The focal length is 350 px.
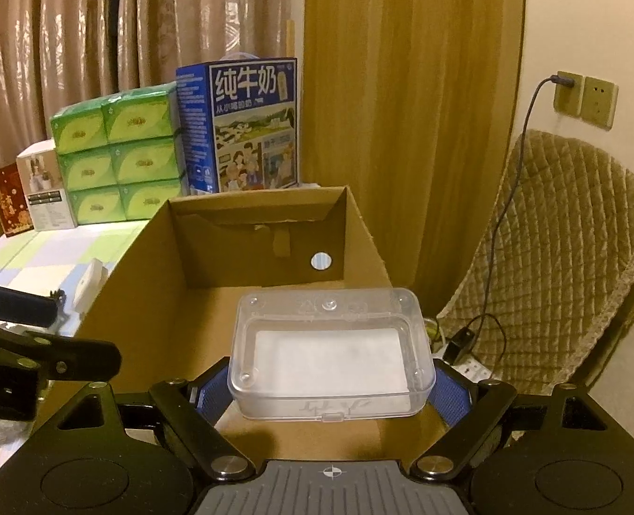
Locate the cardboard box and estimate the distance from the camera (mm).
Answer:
[144,283], 308 mm

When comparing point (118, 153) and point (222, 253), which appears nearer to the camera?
point (222, 253)

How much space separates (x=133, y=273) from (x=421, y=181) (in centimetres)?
66.7

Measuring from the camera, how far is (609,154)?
1.339 ft

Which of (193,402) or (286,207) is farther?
(286,207)

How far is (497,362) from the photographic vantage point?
63.9 centimetres

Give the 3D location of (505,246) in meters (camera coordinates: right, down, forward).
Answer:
(0.404, -0.028, 0.680)

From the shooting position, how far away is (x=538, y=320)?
55.4 centimetres

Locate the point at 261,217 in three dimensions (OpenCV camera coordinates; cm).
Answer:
(-6.3, -4.5, 39.2)

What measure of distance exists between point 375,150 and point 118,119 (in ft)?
1.704

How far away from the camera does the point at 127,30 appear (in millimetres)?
1103

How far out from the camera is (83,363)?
0.381ft

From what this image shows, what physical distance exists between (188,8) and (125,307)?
145.6cm

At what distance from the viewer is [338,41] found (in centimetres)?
60.1

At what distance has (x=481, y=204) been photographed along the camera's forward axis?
2.720 feet

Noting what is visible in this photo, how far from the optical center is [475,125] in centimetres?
71.6

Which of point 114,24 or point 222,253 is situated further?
point 114,24

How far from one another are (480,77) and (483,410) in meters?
0.800
